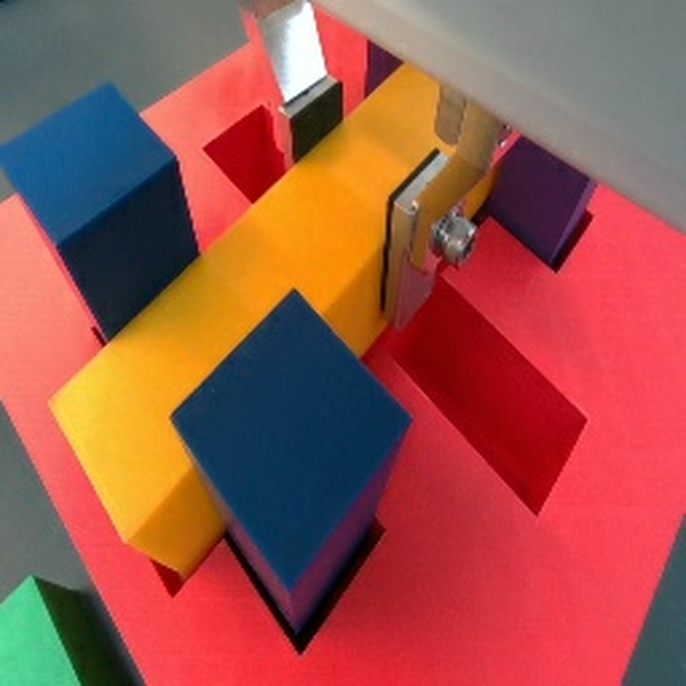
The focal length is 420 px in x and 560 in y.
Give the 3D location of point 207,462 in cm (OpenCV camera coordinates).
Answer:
(-1.9, 1.4, 6.4)

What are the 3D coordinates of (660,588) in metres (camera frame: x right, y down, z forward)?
(0.134, 0.076, 0.171)

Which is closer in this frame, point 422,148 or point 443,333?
point 422,148

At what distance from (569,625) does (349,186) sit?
0.366 feet

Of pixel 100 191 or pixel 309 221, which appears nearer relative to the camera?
pixel 100 191

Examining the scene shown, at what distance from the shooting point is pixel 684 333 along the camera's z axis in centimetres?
15.2

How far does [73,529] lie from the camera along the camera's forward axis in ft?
0.38

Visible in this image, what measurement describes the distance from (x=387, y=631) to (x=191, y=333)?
77 millimetres

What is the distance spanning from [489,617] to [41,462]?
0.13 m

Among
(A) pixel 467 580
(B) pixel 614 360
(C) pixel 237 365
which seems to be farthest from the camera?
(B) pixel 614 360

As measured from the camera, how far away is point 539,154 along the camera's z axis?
0.15 m

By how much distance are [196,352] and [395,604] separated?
72 millimetres

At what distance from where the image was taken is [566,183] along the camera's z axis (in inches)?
5.71

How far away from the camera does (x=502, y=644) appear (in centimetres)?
10.9

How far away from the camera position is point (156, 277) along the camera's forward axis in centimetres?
10.6

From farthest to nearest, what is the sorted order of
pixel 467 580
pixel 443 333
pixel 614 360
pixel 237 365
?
1. pixel 443 333
2. pixel 614 360
3. pixel 467 580
4. pixel 237 365

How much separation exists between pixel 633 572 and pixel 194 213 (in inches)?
6.75

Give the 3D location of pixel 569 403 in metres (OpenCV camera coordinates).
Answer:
(0.079, 0.015, 0.140)

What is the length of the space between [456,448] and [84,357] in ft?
0.40

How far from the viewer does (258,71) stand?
201 millimetres

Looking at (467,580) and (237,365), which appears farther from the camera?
(467,580)

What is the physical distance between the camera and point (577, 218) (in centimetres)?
16.6

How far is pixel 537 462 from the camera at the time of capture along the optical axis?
0.548ft
